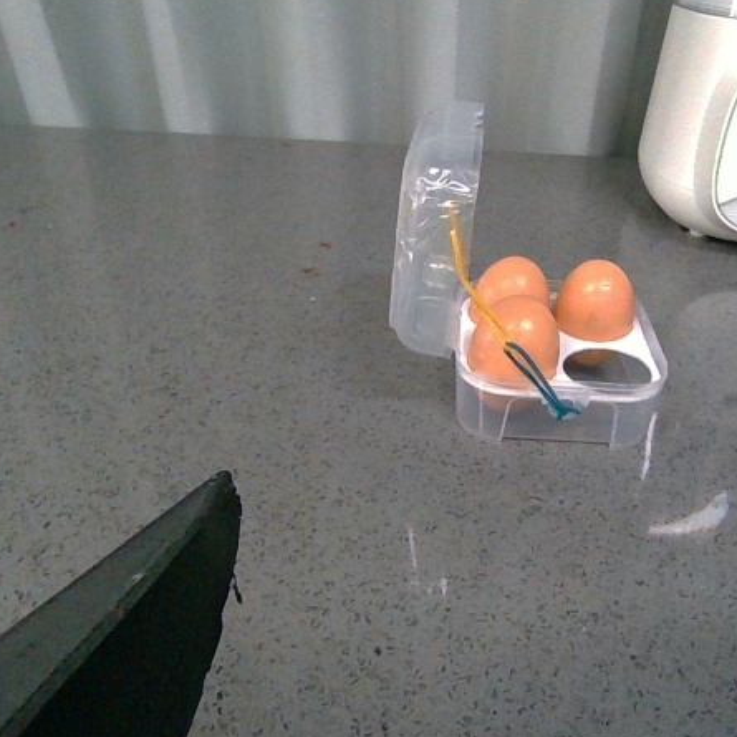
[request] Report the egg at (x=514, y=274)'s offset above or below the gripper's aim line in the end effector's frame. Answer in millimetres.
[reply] down: 60
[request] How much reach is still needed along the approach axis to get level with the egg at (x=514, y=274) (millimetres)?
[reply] 232
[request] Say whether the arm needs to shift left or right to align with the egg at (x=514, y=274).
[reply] right
